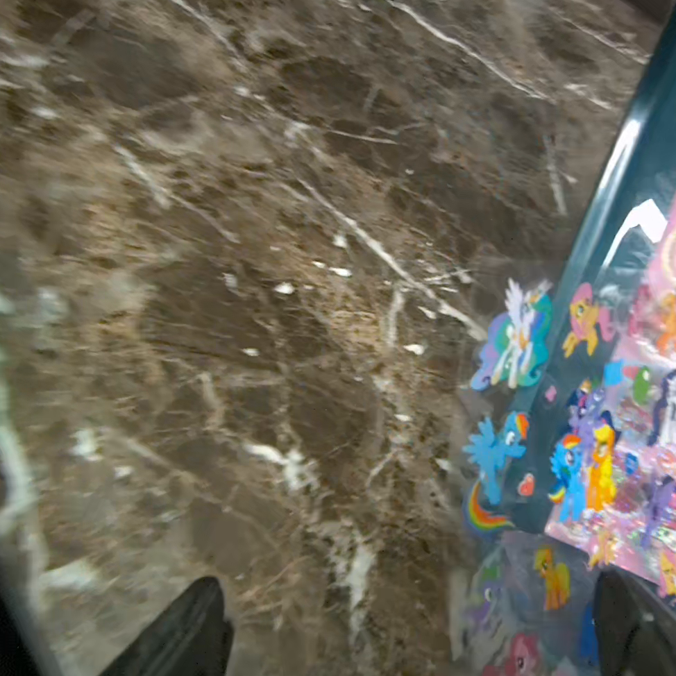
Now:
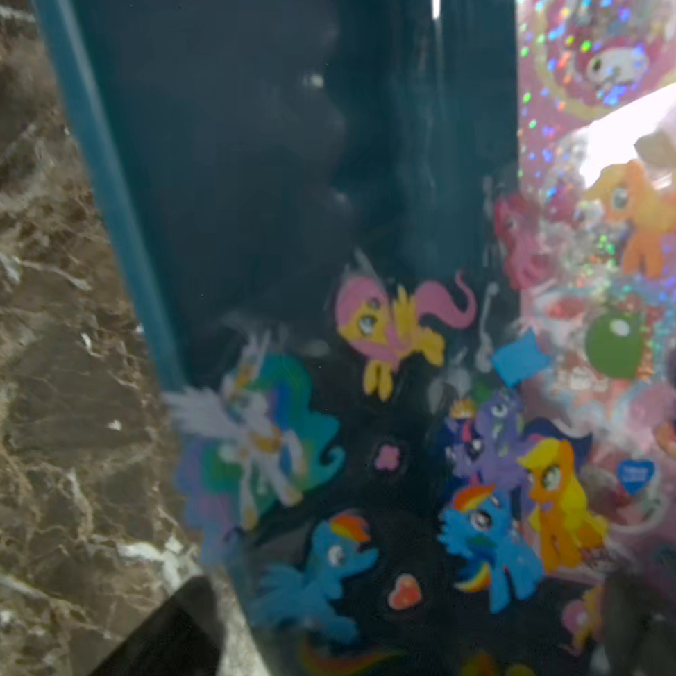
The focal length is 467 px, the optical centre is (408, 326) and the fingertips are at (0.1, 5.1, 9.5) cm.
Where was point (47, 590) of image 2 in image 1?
[170, 460]
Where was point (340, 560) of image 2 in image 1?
[510, 442]
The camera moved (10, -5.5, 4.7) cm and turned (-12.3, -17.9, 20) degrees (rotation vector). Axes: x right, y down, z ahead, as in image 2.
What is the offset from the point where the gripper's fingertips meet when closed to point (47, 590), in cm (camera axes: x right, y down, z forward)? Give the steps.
Match in image 1: (170, 460)
Lens distortion: small
With the camera's turn undone = (170, 460) rotated by (12.3, 17.9, -20) degrees = (372, 391)
Disparity in x = 372 - 47 = 325 px
Pixels from centre = 372 - 408 = -36 px
Depth = (focal length × move right - pixels from centre × move ahead) / disparity = (467 × 10 - (-36) × 4.7) / 325 = (4670 - (-169.2)) / 325 = 4839.2 / 325 = 14.9 cm
Right of the camera ≈ -11.6 cm
Down from the camera ≈ 7.9 cm
Offset = (right, down, depth) - fingertips = (-11.6, 7.9, 14.9) - (0.1, 5.1, 9.5) = (-11.7, 2.8, 5.4) cm
Between the fingers? no
